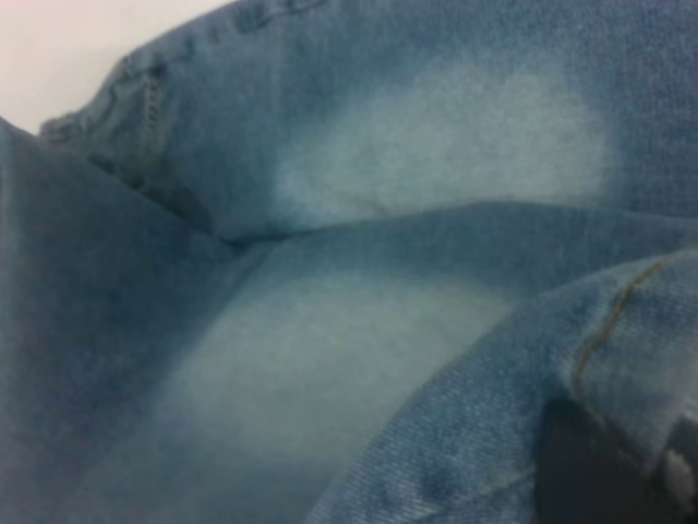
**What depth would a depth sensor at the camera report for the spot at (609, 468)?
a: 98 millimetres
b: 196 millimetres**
a

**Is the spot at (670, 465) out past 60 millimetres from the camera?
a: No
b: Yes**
b

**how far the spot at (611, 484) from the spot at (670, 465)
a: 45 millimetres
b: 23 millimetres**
b

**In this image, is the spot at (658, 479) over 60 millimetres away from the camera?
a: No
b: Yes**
b

